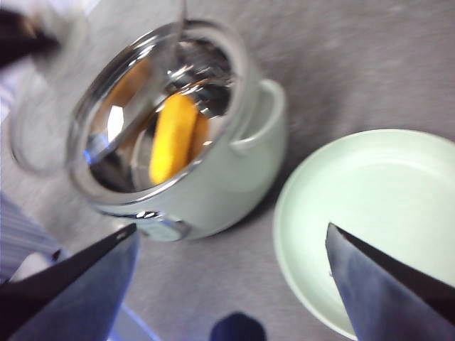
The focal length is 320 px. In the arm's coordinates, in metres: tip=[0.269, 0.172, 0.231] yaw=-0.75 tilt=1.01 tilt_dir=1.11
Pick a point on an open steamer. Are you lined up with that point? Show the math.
Open steamer: pixel (214, 185)
Where the gripper would land if lowered vertically: (321, 311)
Offset right in the picture ≈ -0.071 m
Offset up in the picture ≈ 0.102 m
Picture right, in the arm's axes = (cos(yaw), sin(yaw)) = (cos(-0.75), sin(-0.75)) = (0.732, -0.682)
Picture up, in the arm's axes = (-sin(yaw), cos(yaw)) = (0.682, 0.732)
Move = offset right · picture right + offset up · picture up = -0.071 · (0.732, -0.682) + 0.102 · (0.682, 0.732) = (0.018, 0.123) m
New position = tip + move = (0.269, 0.172) + (0.018, 0.123) = (0.287, 0.295) m
Distance to move = √(0.018² + 0.123²) = 0.124 m
Lined up (within 0.02 m)? 0.124 ≥ 0.02, so no
